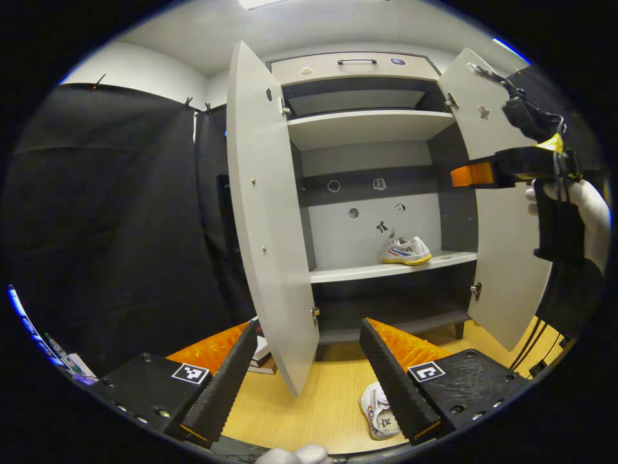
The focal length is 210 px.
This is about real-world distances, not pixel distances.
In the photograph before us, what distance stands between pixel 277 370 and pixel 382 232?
614 mm

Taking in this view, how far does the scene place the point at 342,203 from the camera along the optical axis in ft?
2.23

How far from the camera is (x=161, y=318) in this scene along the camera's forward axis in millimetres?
622

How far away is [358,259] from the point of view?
2.279 ft

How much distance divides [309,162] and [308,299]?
0.50 meters

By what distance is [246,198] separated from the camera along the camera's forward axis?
224 mm

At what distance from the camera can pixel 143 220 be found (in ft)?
2.08

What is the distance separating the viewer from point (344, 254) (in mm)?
700

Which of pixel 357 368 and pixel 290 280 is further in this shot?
pixel 357 368

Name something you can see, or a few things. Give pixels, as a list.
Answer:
- pale wooden floor (314, 406)

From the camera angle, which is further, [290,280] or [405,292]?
[405,292]

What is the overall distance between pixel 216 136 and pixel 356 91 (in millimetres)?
777

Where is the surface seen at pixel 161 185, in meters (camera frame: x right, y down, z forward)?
(-0.650, -0.233, 0.713)

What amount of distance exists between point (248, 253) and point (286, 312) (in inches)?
5.38

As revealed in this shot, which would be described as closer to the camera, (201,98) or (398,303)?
(398,303)

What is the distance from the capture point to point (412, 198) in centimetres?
64.4

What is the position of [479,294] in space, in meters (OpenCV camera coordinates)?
(0.434, 0.180, 0.368)

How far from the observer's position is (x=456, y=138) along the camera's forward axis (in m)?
0.41
